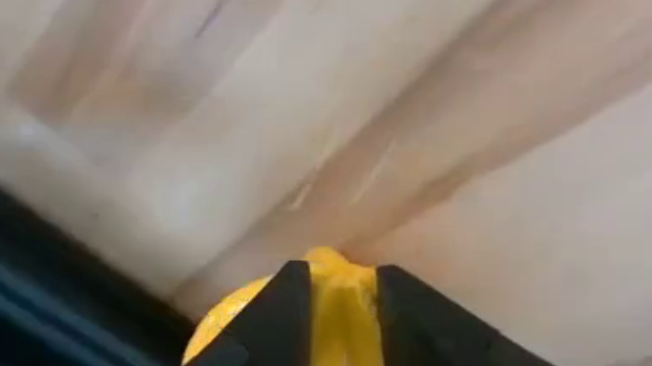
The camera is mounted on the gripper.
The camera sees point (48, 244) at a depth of seventeen centimetres.
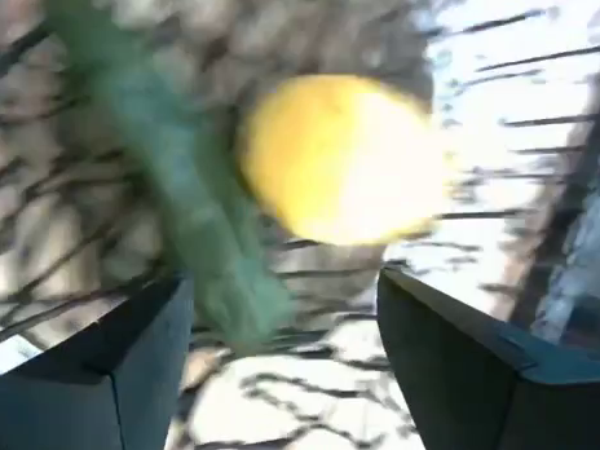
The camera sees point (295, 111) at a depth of fifteen centimetres.
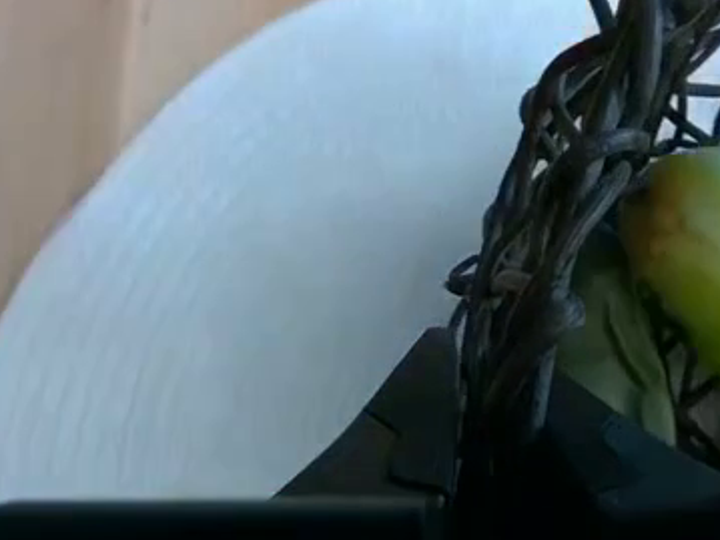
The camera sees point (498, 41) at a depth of twenty-two centimetres.
